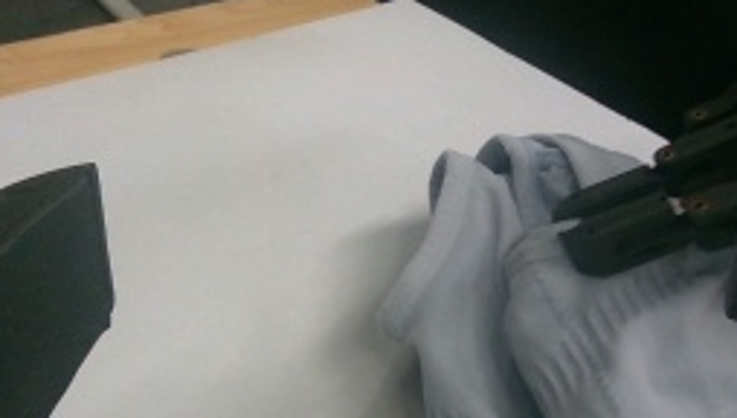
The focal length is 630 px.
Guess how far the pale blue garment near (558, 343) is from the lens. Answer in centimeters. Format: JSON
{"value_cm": 23}
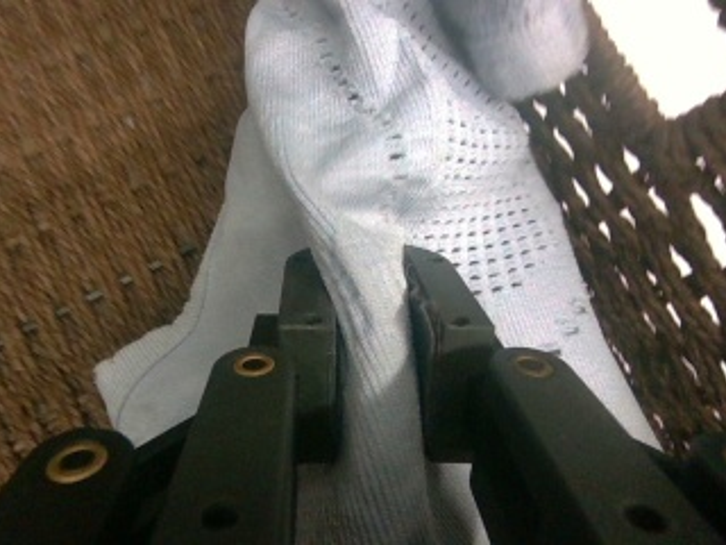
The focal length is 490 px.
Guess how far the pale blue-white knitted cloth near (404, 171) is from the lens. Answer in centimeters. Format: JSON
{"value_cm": 10}
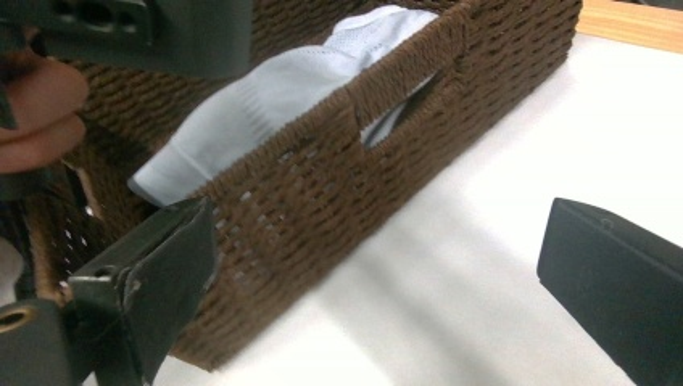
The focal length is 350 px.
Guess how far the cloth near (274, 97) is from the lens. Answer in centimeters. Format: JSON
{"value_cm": 25}
